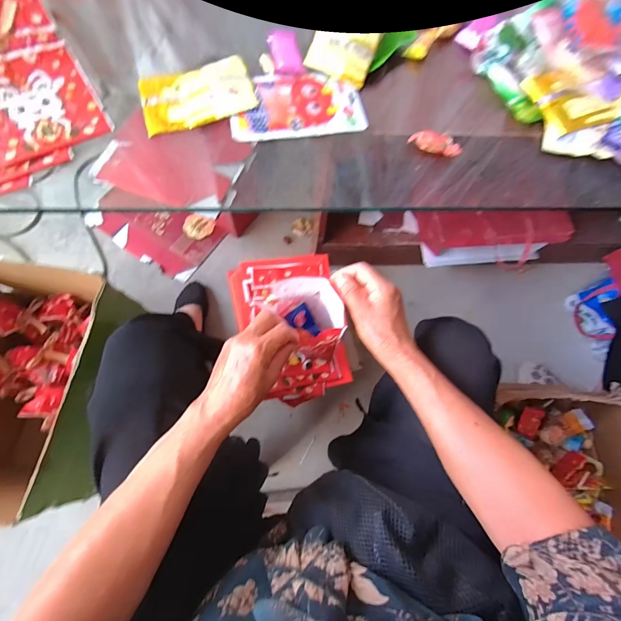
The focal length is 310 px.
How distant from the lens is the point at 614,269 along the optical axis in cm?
72.9

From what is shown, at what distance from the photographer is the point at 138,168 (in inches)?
51.61

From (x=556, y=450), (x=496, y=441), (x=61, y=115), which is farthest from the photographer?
(x=556, y=450)

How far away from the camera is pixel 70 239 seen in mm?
906

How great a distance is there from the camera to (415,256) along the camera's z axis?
0.820 meters

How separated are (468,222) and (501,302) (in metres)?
0.328

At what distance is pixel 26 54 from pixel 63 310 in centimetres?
43.6

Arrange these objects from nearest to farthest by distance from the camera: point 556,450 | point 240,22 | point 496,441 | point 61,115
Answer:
point 496,441 → point 61,115 → point 556,450 → point 240,22

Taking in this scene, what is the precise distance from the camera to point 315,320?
0.534 m

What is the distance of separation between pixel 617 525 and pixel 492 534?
0.480 m

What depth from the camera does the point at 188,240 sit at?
2.973 feet

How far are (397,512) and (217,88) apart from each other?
578 mm

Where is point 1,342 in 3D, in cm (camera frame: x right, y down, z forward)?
(-66.2, 6.9, 66.5)

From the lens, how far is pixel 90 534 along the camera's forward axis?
0.261m

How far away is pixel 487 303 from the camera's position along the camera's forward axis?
901 millimetres

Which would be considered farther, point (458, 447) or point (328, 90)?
point (328, 90)

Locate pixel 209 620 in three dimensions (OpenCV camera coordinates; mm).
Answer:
(-86, 264, 263)

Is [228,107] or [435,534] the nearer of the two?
[435,534]

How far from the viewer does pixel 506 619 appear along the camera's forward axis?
26.2 cm

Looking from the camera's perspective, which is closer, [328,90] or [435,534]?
[435,534]

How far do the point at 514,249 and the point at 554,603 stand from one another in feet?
2.102

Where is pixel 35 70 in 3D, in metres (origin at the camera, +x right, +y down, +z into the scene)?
(-0.383, -0.334, 0.434)

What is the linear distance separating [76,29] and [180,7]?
0.312m
